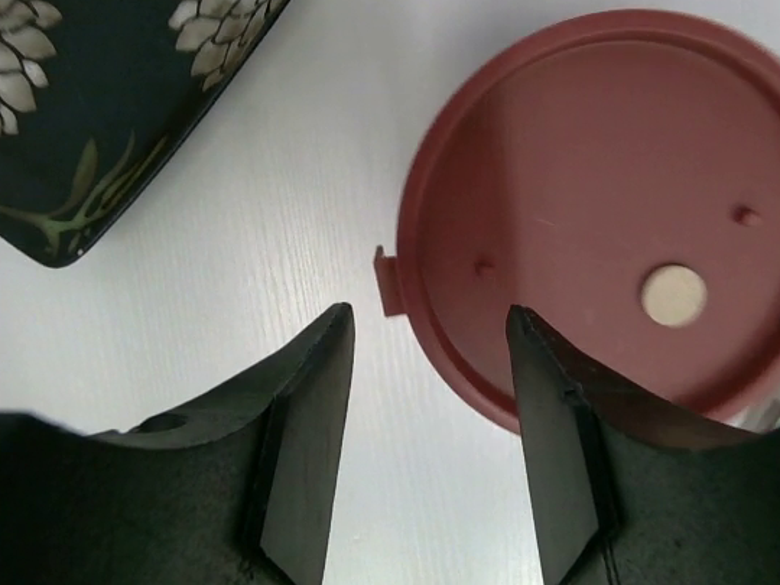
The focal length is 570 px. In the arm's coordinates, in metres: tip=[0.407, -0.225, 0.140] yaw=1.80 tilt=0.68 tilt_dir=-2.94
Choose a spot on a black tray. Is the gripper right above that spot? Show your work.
Black tray: at (124, 9)
Spot straight below the gripper: (434, 283)
Gap right in the picture: about -0.139 m
Gap up in the picture: about 0.104 m
Picture right, in the arm's axes = (cos(yaw), sin(yaw)) = (cos(1.80), sin(1.80)) = (-0.227, 0.974)
Picture up, in the arm's axes = (-sin(yaw), cos(yaw)) = (-0.974, -0.227)
Move = gap right * picture right + gap up * picture up = -0.139 * (-0.227, 0.974) + 0.104 * (-0.974, -0.227) = (-0.070, -0.159) m
Goal = tip + move = (0.407, -0.225) + (-0.070, -0.159) = (0.337, -0.384) m
Distance to move = sqrt((-0.070)^2 + (-0.159)^2) = 0.174 m
Lined up (within 0.02 m)? 0.174 >= 0.02, so no
